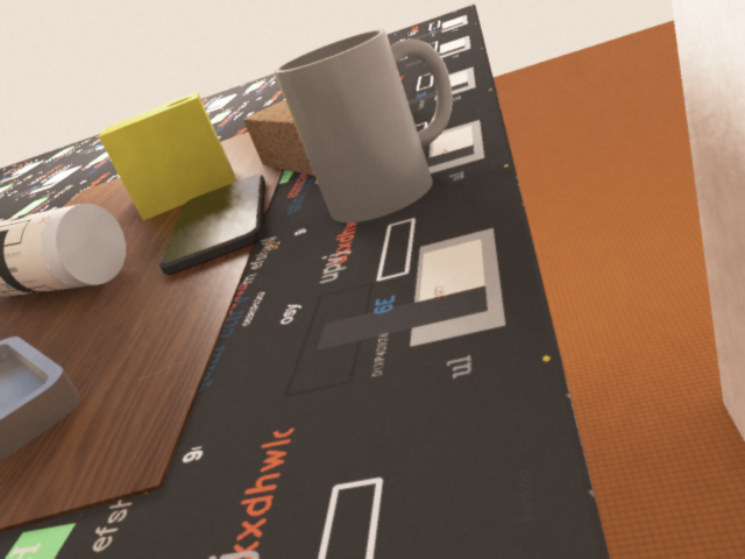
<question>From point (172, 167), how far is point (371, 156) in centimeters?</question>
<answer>24.6</answer>
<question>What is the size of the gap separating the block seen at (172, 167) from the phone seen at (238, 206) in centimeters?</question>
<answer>2.6</answer>
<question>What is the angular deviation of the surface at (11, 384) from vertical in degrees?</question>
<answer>90</answer>
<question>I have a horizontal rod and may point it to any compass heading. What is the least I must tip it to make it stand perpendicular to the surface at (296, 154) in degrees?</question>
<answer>0</answer>
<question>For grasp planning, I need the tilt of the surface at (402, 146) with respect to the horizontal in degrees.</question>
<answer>90</answer>
